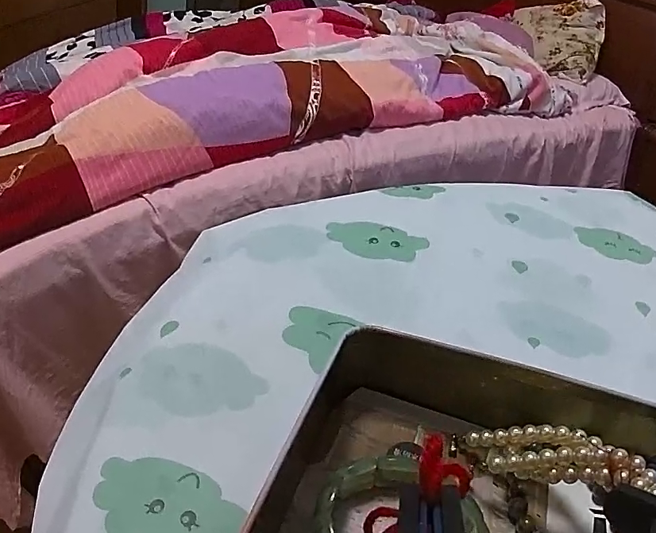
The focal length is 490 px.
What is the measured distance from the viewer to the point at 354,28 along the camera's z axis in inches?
50.13

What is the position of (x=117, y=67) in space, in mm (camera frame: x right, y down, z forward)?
(-449, -433, 902)

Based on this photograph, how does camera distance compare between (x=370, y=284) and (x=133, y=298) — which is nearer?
(x=370, y=284)

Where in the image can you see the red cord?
(432, 467)

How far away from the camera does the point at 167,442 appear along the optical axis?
0.189 meters

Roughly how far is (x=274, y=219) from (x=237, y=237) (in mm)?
29

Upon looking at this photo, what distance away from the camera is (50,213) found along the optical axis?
644 mm

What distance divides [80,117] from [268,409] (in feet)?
2.472

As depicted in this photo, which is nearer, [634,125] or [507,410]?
[507,410]

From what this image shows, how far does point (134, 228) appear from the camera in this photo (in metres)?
0.690

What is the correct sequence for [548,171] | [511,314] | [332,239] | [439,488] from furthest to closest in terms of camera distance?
[548,171] → [332,239] → [511,314] → [439,488]

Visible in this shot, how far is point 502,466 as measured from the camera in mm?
158

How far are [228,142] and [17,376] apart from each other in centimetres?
49.2

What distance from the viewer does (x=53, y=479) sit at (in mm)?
197

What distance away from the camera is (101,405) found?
0.218 m

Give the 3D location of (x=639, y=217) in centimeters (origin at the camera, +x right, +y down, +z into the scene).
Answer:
(27.5, -5.8, 37.9)

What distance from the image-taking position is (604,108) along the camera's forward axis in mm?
1364

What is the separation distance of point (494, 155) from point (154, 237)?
749 millimetres
